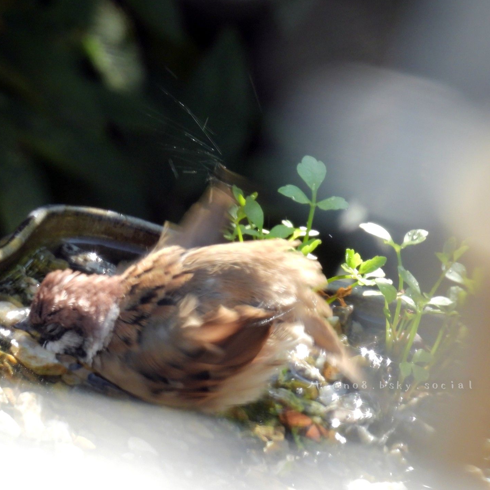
Q: What depth would a depth sensor at the camera report for the sparrow located at [192, 316]?
A: The sparrow located at [192, 316] sits 0.355 m from the camera.
Q: How wide is the sparrow located at [192, 316], so I know how far to open the claw?
A: The real-world width of the sparrow located at [192, 316] is close to 0.071 m.
Q: Measure the width of the plant stem located at [398, 290] from the image.
A: The estimated width of the plant stem located at [398, 290] is 0.002 m.
